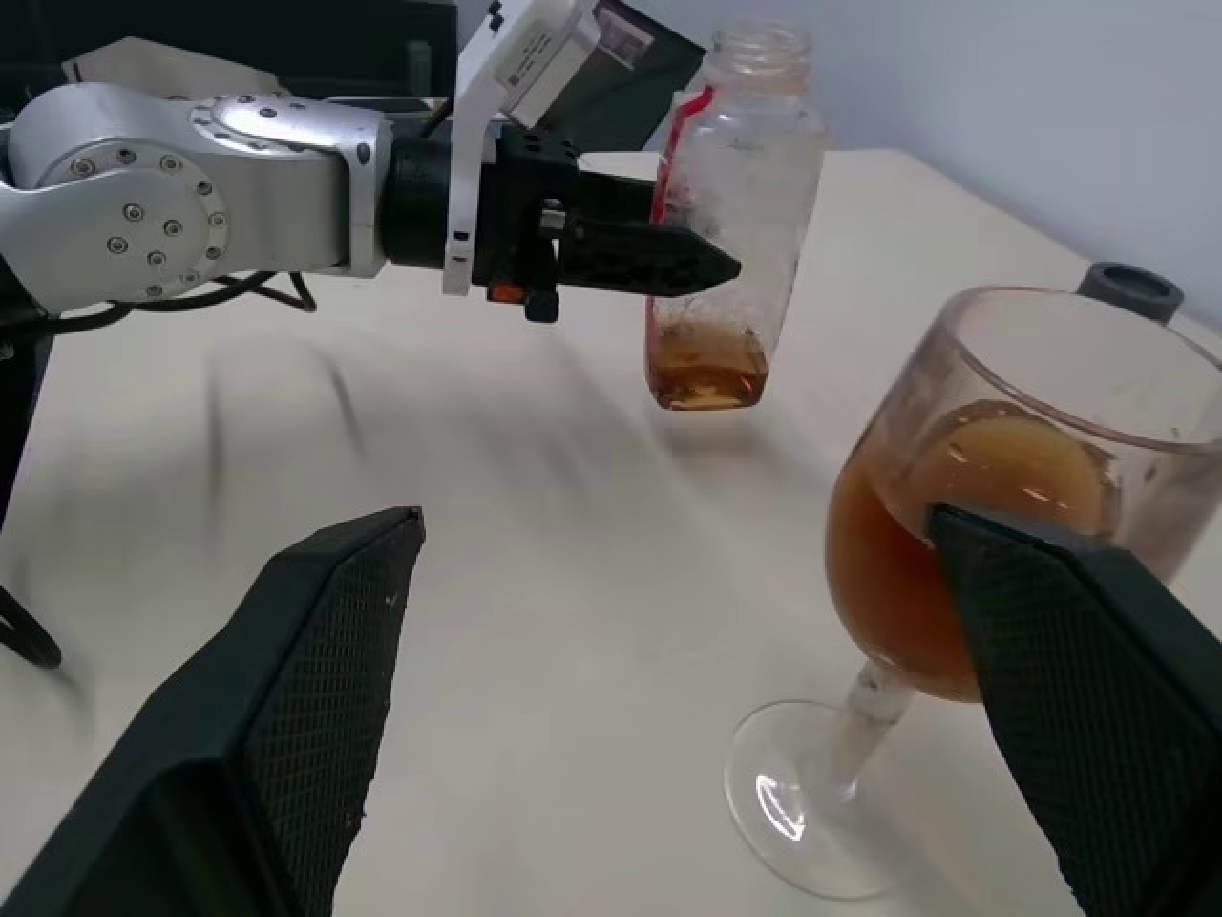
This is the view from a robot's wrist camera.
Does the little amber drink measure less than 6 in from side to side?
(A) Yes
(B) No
A
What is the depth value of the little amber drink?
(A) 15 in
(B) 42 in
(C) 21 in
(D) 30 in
A
